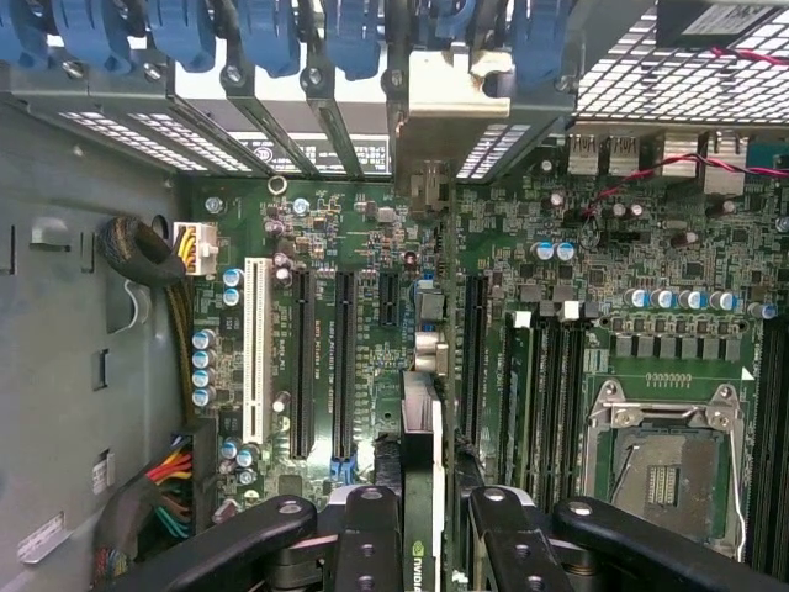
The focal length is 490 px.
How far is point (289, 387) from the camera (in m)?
0.234
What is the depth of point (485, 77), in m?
0.118
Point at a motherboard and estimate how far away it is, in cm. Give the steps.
Pixel: (598, 338)
Edges: (193, 344), (760, 367)
Size in the image = sqrt((760 - 193)**2 + (367 - 344)**2) = 567 px
Physical size ~ 27.1 cm
Depth = focal length * physical size / size in the image = 490 * 27.1 / 567 = 23.4 cm
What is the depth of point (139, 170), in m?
0.195
